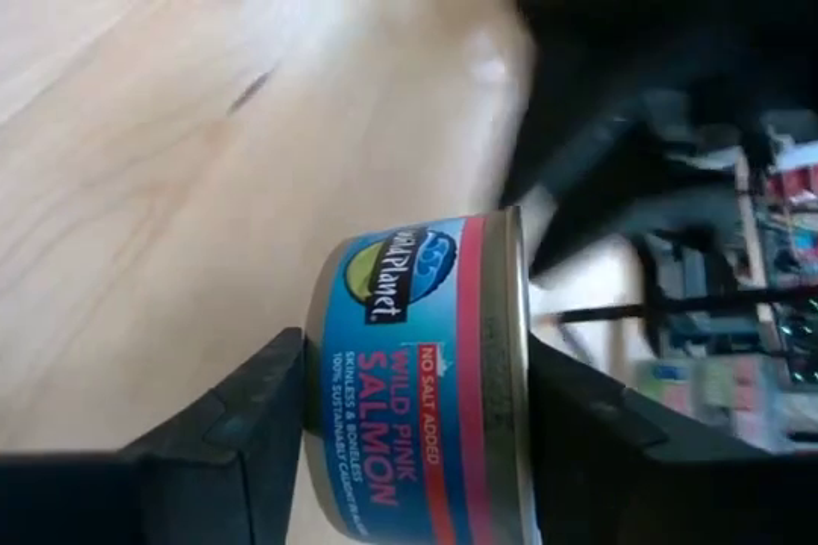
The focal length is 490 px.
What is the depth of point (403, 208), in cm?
22.9
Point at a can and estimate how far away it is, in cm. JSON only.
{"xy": [415, 438], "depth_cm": 8.3}
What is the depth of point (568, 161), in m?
0.144
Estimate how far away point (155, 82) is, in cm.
14.4
